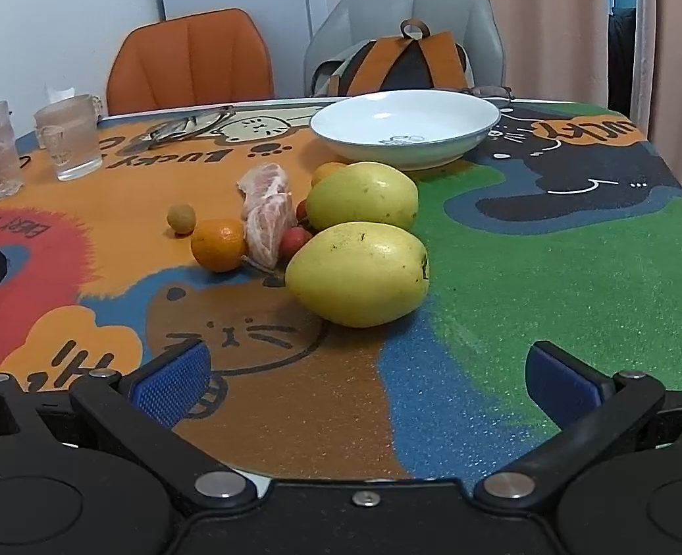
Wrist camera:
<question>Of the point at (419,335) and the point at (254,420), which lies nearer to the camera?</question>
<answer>point at (254,420)</answer>
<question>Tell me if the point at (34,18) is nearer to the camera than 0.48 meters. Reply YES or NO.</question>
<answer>NO</answer>
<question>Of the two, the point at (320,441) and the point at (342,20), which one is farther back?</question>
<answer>point at (342,20)</answer>
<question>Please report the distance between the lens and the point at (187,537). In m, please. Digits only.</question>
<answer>0.050</answer>
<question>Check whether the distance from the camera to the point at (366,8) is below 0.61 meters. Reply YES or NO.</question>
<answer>NO</answer>
